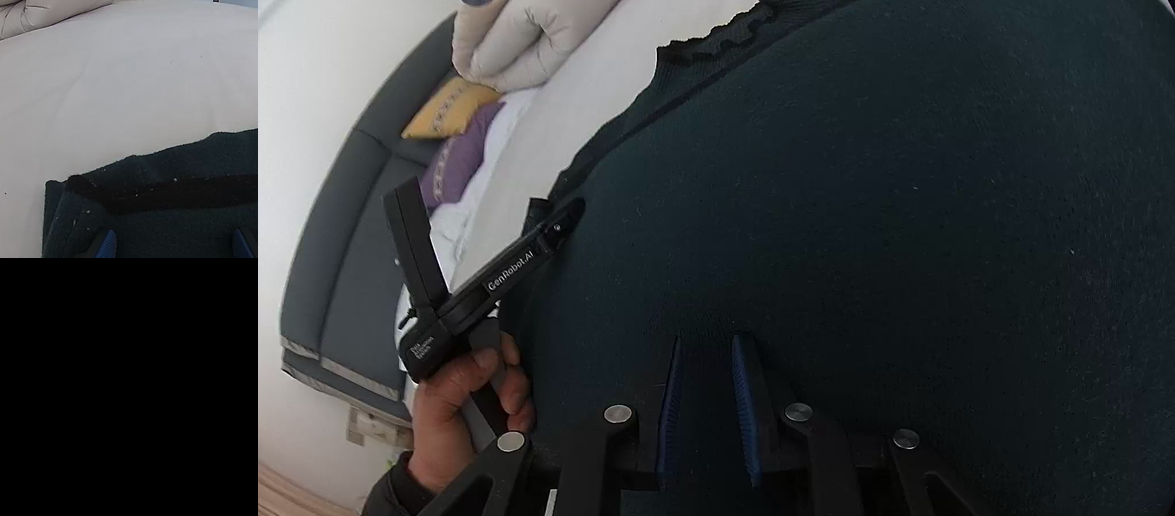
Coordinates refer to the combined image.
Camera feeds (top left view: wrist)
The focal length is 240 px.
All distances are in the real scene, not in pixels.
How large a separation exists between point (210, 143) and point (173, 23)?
0.478 metres

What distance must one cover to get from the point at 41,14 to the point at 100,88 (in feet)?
1.839

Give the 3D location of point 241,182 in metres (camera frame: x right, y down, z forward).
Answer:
(0.060, 0.028, 0.111)

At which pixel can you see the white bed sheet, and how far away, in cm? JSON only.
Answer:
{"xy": [135, 90], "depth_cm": 24.3}

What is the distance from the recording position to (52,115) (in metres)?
0.220

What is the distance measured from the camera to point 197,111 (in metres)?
0.203

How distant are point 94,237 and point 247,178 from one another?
3.36 inches

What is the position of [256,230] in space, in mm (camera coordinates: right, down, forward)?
(57, 45, 86)

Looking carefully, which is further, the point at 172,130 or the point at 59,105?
the point at 59,105

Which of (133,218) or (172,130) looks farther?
(172,130)

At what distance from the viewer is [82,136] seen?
0.620 feet

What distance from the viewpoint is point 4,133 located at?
0.207m

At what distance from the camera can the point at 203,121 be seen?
19.0 cm

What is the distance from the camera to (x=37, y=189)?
5.81 inches

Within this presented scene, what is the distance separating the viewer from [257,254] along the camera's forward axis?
68 mm

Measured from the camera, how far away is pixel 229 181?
11.3cm

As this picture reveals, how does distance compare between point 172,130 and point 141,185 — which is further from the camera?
point 172,130

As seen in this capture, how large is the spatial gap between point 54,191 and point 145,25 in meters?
0.481
